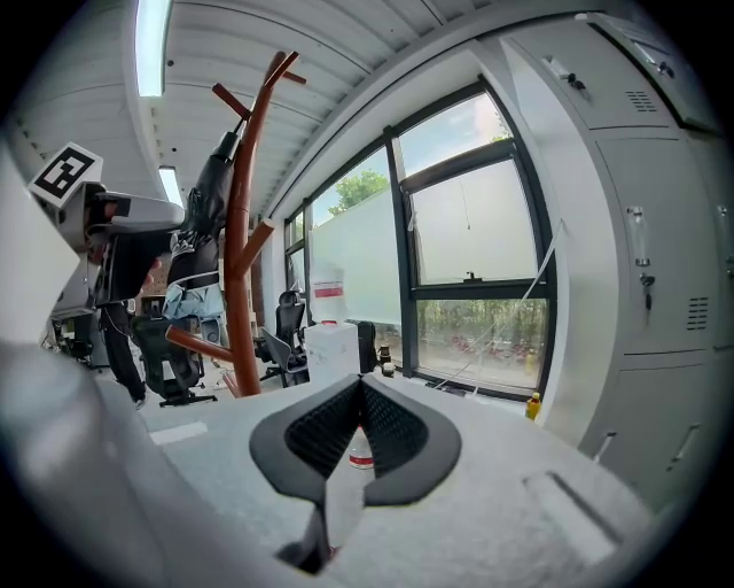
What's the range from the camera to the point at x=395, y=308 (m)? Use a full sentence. The depth of the point at x=395, y=308 is 1.43 m.
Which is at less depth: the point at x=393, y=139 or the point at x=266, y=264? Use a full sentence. When the point at x=393, y=139 and the point at x=266, y=264 are compared by distance to the camera, the closer is the point at x=393, y=139.
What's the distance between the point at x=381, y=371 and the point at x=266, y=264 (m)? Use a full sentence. As the crow flies, the point at x=381, y=371 to the point at x=266, y=264 is 3.08 m.
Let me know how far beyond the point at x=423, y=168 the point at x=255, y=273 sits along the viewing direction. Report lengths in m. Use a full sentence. The distance from the camera to the point at x=255, y=273 exceeds that to the point at x=423, y=168 by 2.35 m.
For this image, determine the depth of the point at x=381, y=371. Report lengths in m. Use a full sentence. The depth of the point at x=381, y=371 is 1.39 m.
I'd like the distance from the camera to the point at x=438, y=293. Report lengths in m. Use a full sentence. The picture puts the point at x=438, y=293 at a depth of 1.12 m.
